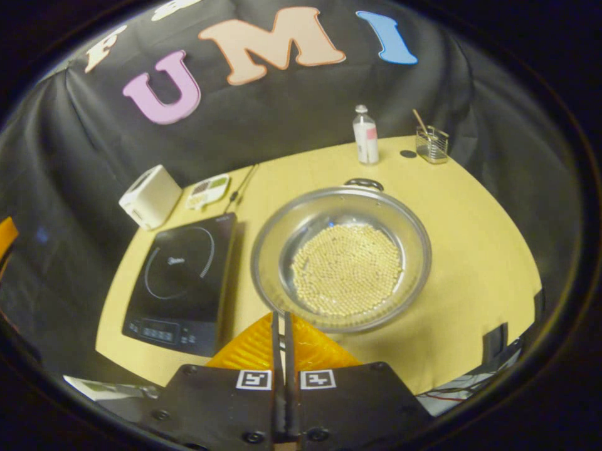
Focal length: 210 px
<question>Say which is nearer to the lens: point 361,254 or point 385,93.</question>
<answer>point 361,254</answer>
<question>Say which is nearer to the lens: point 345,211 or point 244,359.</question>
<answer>point 244,359</answer>
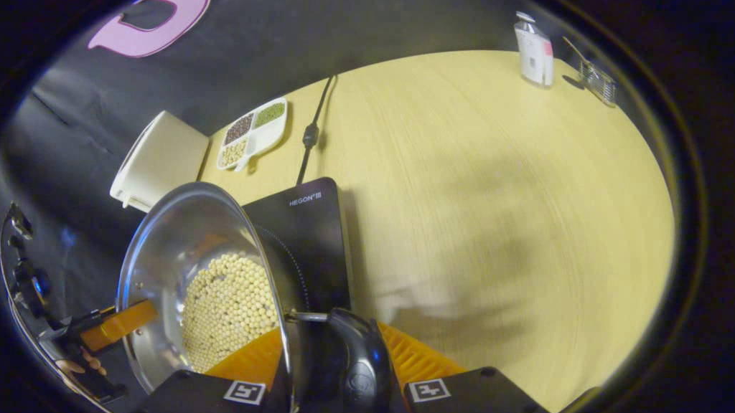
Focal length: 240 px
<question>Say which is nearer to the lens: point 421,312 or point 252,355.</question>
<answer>point 252,355</answer>
